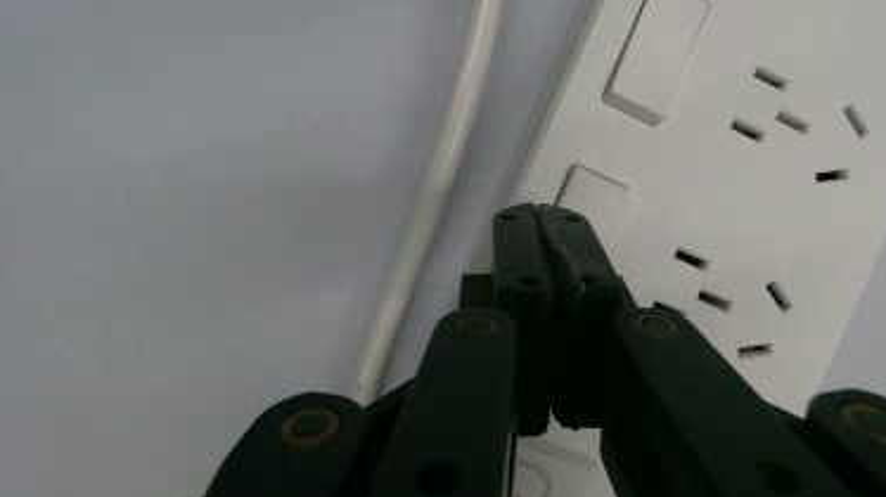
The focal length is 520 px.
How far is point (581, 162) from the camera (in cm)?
11.1
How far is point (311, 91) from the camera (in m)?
0.127
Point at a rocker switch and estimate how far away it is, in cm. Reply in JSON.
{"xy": [655, 53], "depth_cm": 11.0}
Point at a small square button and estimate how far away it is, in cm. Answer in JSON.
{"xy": [595, 185], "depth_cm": 11.1}
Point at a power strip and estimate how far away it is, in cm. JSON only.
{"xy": [754, 197], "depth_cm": 11.6}
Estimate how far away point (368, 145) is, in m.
0.129
